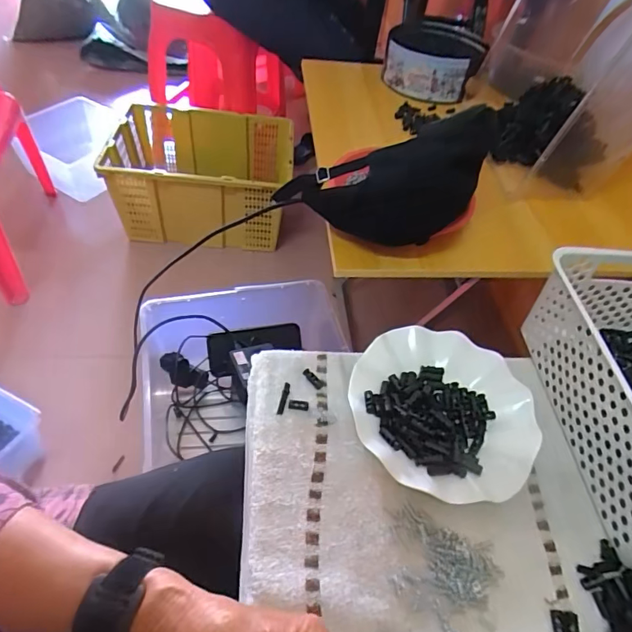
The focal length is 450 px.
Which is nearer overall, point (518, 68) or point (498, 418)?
point (498, 418)

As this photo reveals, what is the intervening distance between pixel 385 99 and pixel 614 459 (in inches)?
36.16

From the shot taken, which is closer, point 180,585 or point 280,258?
point 180,585

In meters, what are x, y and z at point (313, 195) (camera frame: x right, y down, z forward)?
(-0.003, -0.144, 0.534)

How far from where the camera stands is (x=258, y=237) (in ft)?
4.218

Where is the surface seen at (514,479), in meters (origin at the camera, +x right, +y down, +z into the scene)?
(0.178, 0.147, 0.402)

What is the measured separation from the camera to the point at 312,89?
1.036 metres

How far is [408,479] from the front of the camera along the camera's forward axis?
0.390m

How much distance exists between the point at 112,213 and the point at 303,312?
0.877 meters

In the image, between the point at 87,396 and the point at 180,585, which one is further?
the point at 87,396

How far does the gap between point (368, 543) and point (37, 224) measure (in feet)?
4.781

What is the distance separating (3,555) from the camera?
27.9cm

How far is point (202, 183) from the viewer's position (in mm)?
1121

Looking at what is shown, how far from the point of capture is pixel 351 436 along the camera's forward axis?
16.93 inches

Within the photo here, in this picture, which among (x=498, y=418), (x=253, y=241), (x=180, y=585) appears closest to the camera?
(x=180, y=585)

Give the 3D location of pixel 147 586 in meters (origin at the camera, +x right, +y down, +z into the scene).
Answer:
(-0.106, 0.169, 0.280)

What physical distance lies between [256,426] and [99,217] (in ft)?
3.969

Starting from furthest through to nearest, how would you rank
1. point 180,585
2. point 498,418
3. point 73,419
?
point 73,419 > point 498,418 > point 180,585

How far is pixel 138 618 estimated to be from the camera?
269 millimetres

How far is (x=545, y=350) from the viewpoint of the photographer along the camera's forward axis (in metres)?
0.489

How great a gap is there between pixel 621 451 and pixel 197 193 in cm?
104.7

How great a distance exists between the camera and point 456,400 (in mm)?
458

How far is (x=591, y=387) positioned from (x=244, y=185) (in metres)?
0.930
